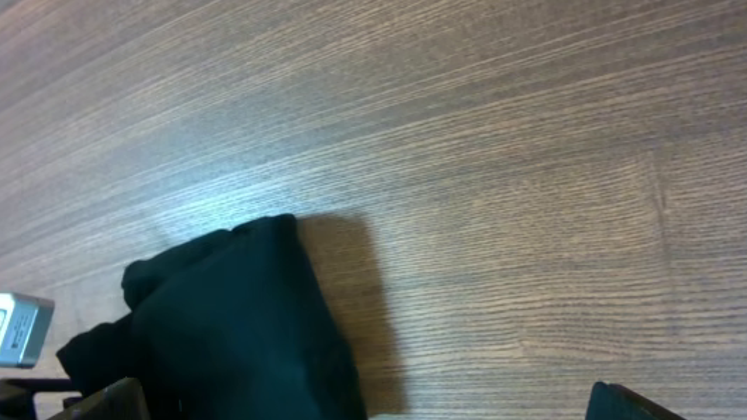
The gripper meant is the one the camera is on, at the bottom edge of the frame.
the cloth near (233, 348) L-R distance from jaws (meters; count right as positive): -0.087
jaw tips to the cloth near (233, 348) forward along the tool axis (meters): 0.147
